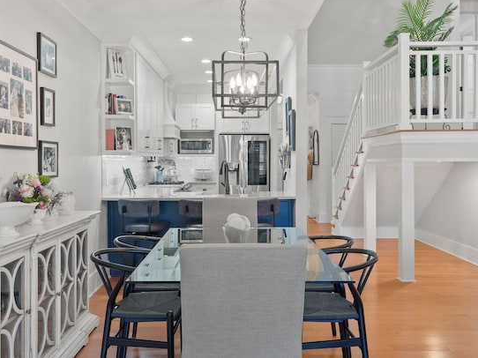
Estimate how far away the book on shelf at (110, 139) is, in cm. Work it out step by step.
Endpoints: (110, 128), (110, 150)
Physical span ≈ 23.6 cm
Span in pixels = 150 - 128 = 22 px
Focal length ≈ 440 px
Distance from the camera = focal length × physical span / span in pixels = 440 × 23.6 / 22 = 472.0 cm
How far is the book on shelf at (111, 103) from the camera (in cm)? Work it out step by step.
Endpoints: (111, 92), (110, 114)
Physical span ≈ 23.9 cm
Span in pixels = √((111 - 110)² + (114 - 92)²) = 22 px
Distance from the camera = focal length × physical span / span in pixels = 440 × 23.9 / 22 = 478.0 cm
